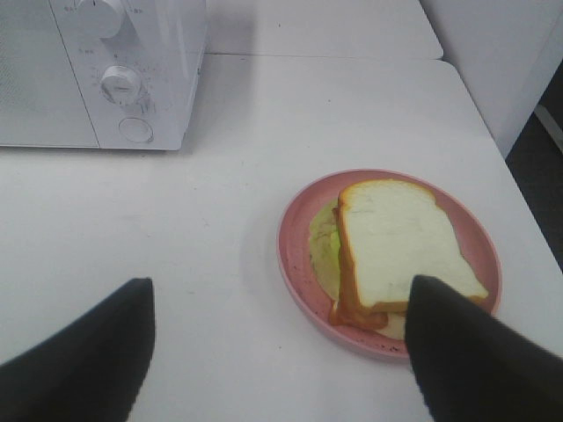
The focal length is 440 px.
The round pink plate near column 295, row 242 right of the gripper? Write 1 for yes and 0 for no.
1

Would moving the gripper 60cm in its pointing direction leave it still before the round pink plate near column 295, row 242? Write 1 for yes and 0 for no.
0

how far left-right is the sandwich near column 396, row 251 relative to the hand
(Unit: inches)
right 4.2in

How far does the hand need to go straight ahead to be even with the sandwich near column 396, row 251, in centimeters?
roughly 24.2cm

